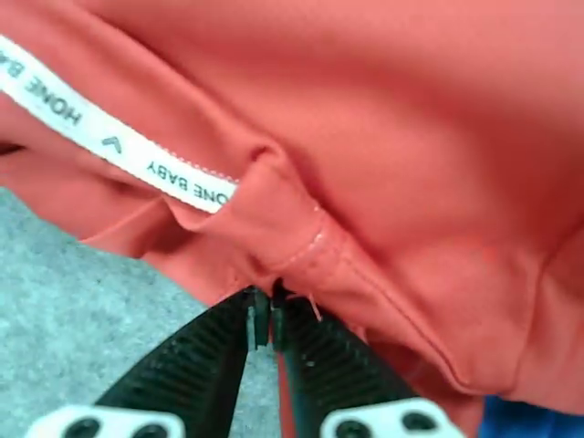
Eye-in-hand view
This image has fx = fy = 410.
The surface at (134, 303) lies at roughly 5 in from the camera.
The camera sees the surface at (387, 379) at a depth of 3 in.
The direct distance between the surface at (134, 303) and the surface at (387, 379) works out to 3 in.
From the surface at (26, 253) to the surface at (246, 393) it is 3 in.
